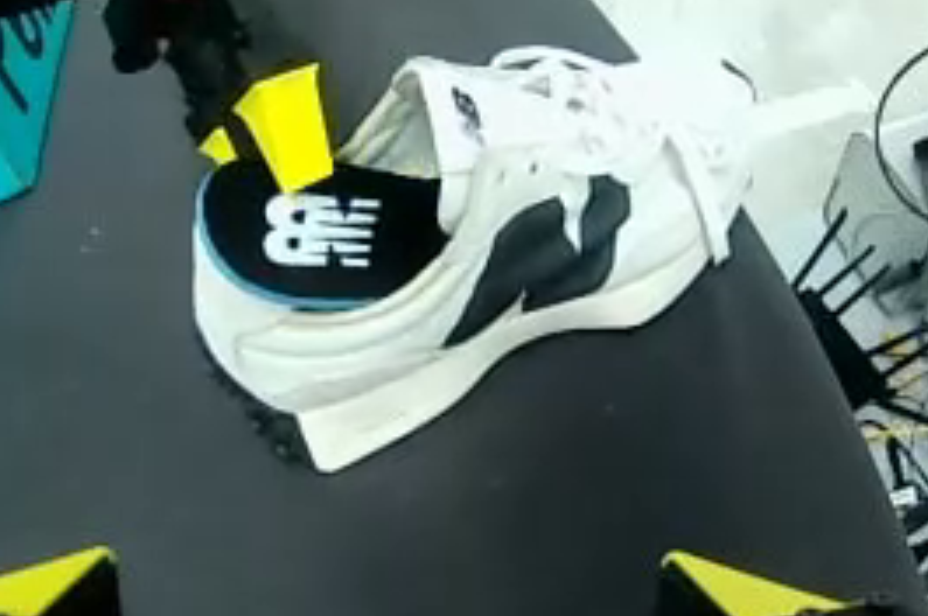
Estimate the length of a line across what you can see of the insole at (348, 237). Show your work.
Actual span ≈ 8.7 cm
Opposite edges: (206, 228), (443, 244)
Span in the image = √((443 − 206)² + (244 − 228)²) = 238 px
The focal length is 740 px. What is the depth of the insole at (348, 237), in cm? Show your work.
Depth = focal length × actual span ÷ span in the image = 740 × 8.7 ÷ 238 = 27.1 cm
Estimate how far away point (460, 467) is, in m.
0.308
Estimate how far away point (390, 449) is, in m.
0.318
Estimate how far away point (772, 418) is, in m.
0.290
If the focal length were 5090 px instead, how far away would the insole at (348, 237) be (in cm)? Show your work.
Depth = focal length × actual span ÷ span in the image = 5090 × 8.7 ÷ 238 = 186.1 cm
